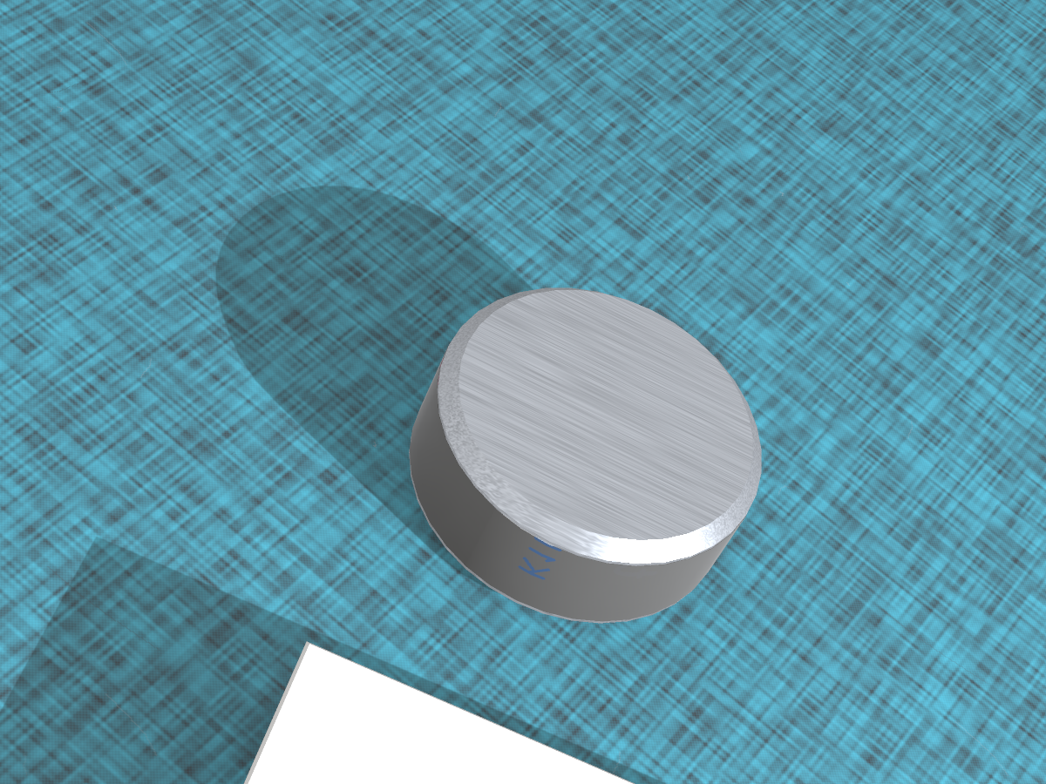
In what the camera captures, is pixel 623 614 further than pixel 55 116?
No

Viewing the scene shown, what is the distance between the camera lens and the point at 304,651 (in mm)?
481

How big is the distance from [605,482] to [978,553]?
129 millimetres

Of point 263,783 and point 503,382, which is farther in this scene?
point 503,382

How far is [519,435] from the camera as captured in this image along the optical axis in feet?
1.73

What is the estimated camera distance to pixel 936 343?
646mm

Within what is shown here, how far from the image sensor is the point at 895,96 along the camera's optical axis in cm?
71.2

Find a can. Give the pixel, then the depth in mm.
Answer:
(583, 455), 531 mm

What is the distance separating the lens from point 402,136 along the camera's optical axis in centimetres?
63.0

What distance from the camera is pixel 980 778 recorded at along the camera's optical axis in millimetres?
553

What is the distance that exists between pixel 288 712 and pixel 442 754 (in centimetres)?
3.5

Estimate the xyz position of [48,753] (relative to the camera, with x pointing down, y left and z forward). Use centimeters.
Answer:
(7.9, 10.3, 47.8)

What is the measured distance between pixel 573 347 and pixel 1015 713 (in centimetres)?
15.0

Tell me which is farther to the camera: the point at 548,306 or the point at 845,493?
the point at 845,493

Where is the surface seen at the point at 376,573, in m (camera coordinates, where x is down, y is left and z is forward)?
(0.044, 0.036, 0.534)

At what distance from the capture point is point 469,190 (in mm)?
625

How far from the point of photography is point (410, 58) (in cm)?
65.2

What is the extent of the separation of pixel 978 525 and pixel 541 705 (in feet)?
0.49
